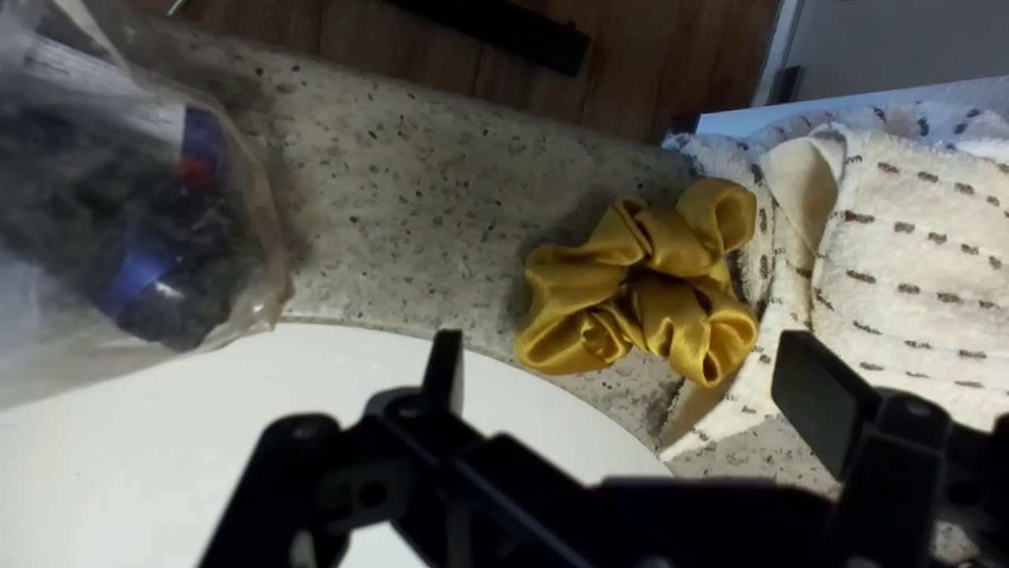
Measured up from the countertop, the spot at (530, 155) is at 0.0 cm.
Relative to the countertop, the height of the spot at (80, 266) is 5.6 cm.
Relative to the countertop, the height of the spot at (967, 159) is 3.1 cm.
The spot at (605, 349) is 1.8 cm above the countertop.
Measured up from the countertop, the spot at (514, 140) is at 0.0 cm.
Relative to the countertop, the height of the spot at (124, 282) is 5.4 cm.
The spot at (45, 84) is 3.9 cm above the countertop.
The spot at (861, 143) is 3.8 cm above the countertop.
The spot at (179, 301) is 5.2 cm above the countertop.
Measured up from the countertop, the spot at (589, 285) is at 3.2 cm.
